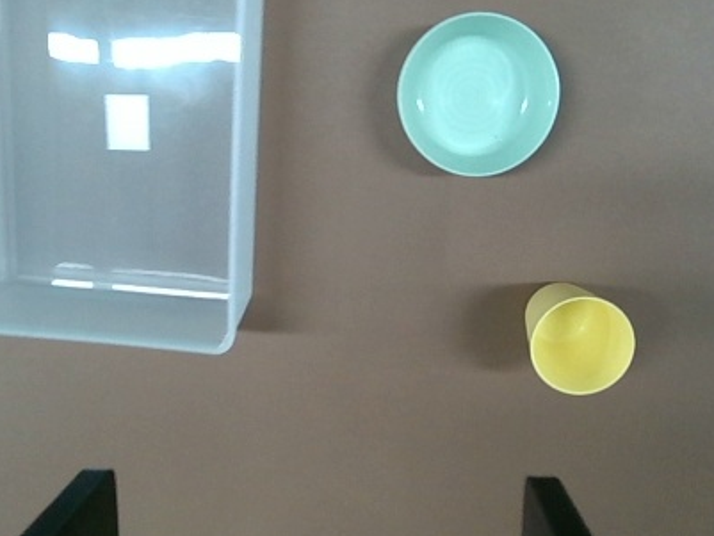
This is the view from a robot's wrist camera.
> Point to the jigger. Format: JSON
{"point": null}
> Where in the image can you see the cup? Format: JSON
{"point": [581, 339]}
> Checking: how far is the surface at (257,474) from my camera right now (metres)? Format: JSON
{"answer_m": 0.642}
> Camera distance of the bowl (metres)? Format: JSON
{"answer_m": 0.552}
